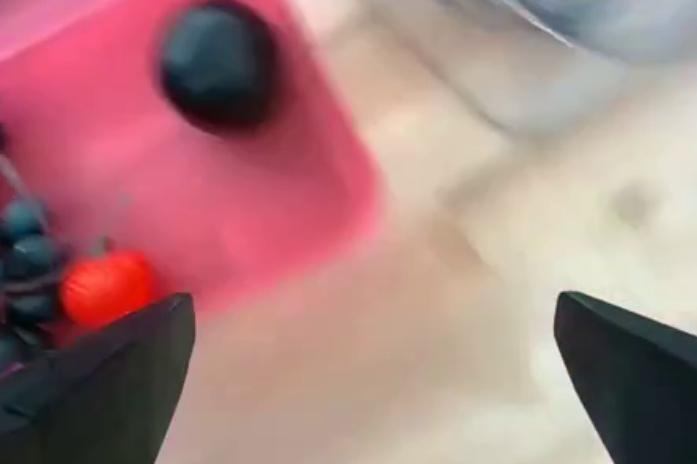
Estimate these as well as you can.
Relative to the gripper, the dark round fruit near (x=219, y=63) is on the left.
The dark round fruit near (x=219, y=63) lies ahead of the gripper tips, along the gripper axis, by 4.4 inches.
